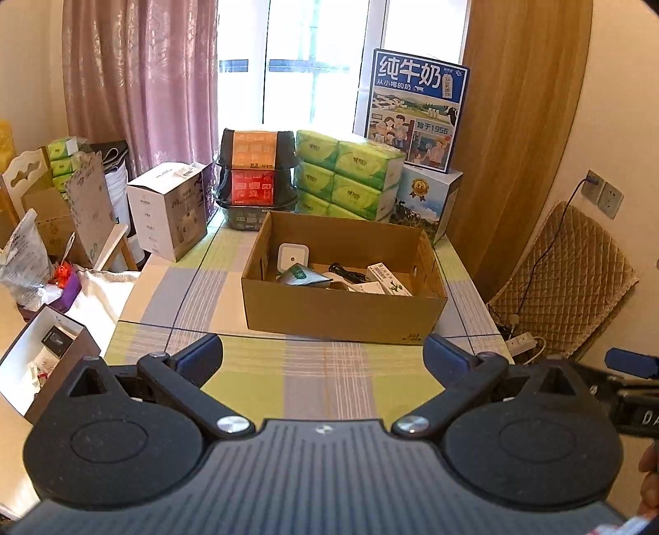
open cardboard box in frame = yes
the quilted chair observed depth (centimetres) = 75.4
